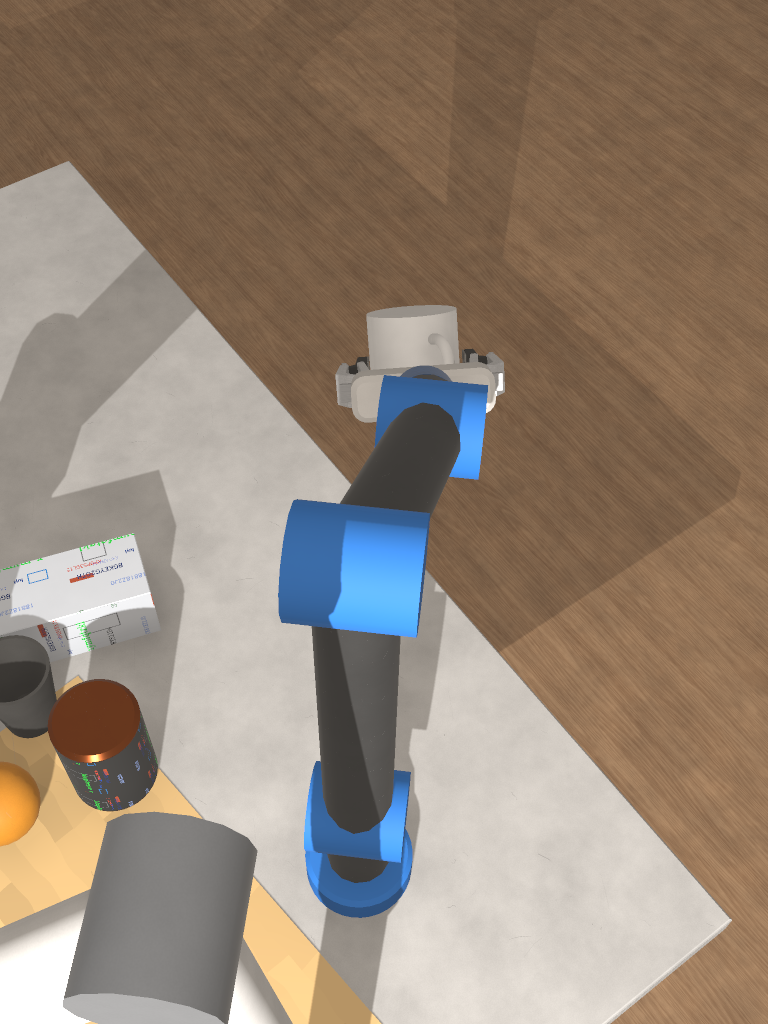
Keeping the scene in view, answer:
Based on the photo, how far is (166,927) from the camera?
407mm

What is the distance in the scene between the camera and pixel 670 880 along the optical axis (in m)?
1.015

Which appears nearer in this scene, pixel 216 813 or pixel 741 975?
pixel 216 813

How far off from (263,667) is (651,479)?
4.007 feet

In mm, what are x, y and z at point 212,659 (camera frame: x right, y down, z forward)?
(-161, 138, 1132)

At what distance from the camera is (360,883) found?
38.39 inches

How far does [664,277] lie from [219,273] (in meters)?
0.911

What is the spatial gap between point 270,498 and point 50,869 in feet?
1.379

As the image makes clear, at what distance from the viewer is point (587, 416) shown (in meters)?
2.259

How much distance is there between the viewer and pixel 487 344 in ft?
7.753

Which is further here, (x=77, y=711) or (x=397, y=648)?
(x=77, y=711)

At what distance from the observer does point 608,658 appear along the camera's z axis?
1962 mm

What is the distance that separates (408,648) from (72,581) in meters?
0.316

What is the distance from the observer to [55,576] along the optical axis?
1102mm

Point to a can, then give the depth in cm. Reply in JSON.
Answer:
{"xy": [103, 744], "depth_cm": 96.0}

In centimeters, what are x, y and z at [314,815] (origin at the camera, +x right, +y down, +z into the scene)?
(-5.1, 22.3, 88.8)

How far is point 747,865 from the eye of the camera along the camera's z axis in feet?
5.792
